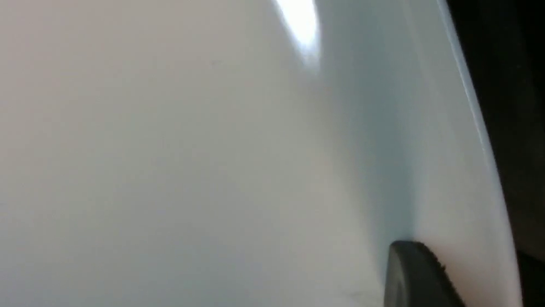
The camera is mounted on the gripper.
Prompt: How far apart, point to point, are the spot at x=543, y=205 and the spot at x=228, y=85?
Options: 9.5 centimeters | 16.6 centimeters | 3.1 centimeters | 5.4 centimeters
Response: 9.5 centimeters

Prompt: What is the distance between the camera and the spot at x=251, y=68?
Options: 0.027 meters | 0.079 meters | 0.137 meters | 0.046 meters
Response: 0.137 meters

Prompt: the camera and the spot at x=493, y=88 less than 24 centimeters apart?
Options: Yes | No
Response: Yes

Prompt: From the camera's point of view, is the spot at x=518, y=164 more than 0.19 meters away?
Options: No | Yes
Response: No

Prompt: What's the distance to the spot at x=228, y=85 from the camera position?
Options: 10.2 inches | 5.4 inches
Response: 5.4 inches

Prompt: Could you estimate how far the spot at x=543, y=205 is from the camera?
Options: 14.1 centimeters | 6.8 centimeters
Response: 14.1 centimeters

